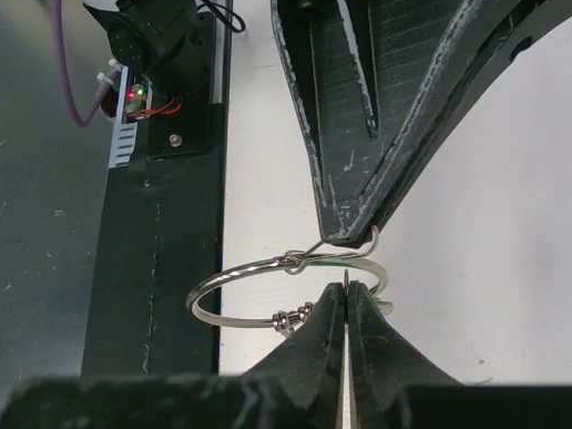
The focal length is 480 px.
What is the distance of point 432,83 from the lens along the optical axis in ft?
0.41

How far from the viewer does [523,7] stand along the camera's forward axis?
0.12 meters

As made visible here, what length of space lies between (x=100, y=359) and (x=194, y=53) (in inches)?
13.03

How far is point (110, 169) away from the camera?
0.56 metres

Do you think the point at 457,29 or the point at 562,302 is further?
the point at 562,302

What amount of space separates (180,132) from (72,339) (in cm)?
23.7

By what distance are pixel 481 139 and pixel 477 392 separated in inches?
18.88

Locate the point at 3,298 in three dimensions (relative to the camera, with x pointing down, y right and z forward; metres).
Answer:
(0.087, -0.284, 0.523)

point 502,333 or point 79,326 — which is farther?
point 79,326

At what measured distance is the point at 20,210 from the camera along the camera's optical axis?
565 millimetres

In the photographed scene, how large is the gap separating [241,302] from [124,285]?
4.81 inches

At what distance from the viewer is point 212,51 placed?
0.59m

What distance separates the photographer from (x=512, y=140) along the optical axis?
17.96 inches

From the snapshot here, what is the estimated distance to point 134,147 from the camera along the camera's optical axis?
0.56 metres

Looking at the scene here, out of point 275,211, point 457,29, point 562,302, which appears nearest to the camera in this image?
point 457,29

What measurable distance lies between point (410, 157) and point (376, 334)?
6.2 centimetres

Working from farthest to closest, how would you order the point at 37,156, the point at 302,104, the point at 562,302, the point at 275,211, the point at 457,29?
1. the point at 37,156
2. the point at 275,211
3. the point at 562,302
4. the point at 302,104
5. the point at 457,29

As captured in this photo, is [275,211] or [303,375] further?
[275,211]

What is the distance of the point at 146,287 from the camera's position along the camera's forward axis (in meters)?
0.49

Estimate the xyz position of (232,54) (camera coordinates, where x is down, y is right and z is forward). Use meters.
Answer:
(-0.187, -0.060, 0.586)

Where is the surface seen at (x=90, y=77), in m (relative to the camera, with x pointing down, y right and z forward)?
(-0.165, -0.232, 0.621)

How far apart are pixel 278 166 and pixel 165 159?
127 mm

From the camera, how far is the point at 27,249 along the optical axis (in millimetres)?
541
